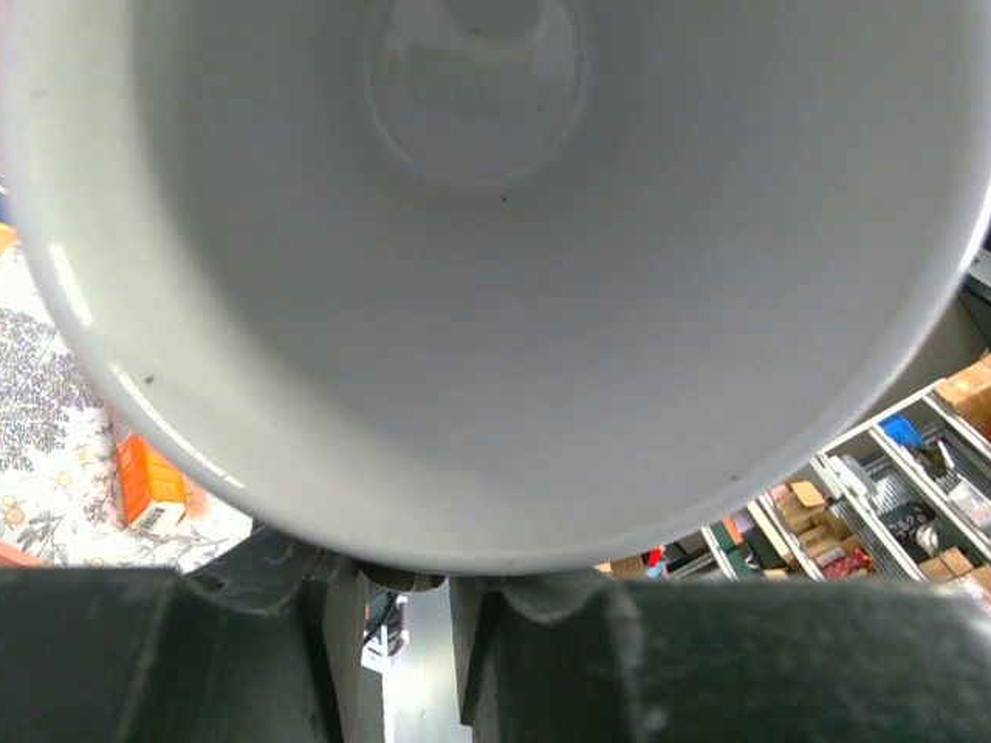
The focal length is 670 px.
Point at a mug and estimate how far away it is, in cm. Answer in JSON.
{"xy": [493, 262], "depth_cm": 13.0}
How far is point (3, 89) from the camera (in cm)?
7.6
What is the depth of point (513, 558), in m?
0.081
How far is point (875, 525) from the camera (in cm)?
339.2
